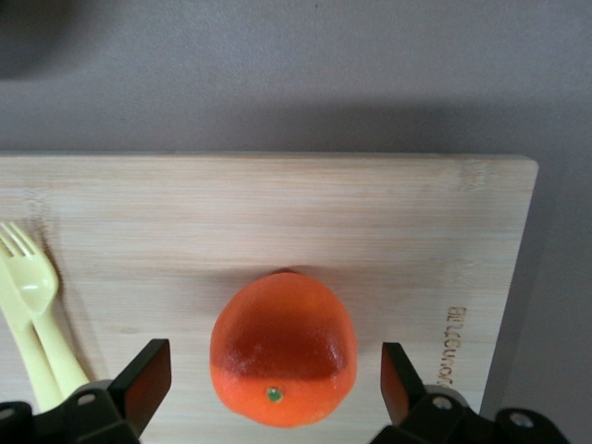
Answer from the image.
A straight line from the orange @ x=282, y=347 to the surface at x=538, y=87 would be 175 mm long.
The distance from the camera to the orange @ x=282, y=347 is 158 mm.
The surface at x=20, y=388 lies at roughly 244 mm from the camera.
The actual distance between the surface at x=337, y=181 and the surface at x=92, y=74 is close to 135 mm.
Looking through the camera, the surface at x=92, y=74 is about 180 mm away.
